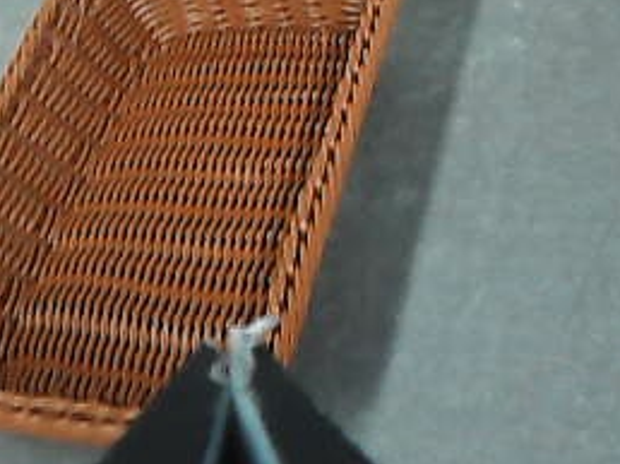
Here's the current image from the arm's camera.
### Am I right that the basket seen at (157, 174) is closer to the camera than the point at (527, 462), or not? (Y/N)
N

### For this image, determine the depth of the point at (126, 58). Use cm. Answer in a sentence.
The distance from the camera to the point at (126, 58) comes out to 57.3 cm.

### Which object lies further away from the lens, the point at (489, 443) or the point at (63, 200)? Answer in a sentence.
Of the pair the point at (489, 443) and the point at (63, 200), the one farther out is the point at (63, 200).

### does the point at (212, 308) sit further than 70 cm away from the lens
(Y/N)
N

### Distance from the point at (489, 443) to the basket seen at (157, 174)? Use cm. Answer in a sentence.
The straight-line distance between the basket seen at (157, 174) and the point at (489, 443) is 21.2 cm.

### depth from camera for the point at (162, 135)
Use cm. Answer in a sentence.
The camera sees the point at (162, 135) at a depth of 54.5 cm.

